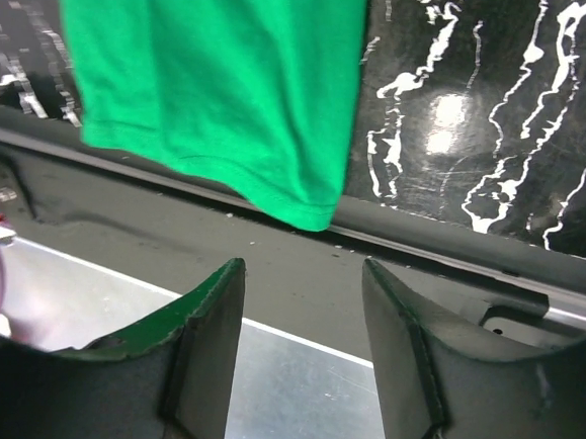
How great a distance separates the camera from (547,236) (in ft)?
0.714

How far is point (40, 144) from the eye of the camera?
0.347 m

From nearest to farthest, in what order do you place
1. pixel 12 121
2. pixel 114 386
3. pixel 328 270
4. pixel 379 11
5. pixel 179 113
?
pixel 114 386 → pixel 379 11 → pixel 179 113 → pixel 328 270 → pixel 12 121

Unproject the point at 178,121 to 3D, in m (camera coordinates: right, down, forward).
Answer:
(-0.062, -0.053, 0.216)

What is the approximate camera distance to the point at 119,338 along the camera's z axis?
78 mm

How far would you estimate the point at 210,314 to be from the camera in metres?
0.097

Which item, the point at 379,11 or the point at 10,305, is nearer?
the point at 379,11

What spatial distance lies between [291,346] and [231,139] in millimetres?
222

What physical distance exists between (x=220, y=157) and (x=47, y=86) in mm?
156

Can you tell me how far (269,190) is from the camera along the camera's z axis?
247 mm

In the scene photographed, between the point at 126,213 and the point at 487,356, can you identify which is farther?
the point at 126,213

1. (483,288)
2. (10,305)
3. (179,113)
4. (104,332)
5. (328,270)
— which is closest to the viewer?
(179,113)

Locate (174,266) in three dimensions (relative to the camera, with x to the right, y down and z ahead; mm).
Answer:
(-107, 43, 364)

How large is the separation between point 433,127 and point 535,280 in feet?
0.433

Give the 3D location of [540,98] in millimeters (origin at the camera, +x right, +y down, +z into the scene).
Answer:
(115, -56, 178)

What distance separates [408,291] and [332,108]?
12.8 cm

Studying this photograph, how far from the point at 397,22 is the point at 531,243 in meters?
0.145

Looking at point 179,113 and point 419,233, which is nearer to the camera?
point 179,113

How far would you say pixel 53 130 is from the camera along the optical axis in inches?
12.95

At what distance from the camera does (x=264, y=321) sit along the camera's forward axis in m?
0.365

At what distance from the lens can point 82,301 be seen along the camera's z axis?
1.591 ft

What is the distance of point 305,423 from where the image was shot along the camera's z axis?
464 millimetres

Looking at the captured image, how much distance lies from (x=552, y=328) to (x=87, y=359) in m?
0.285
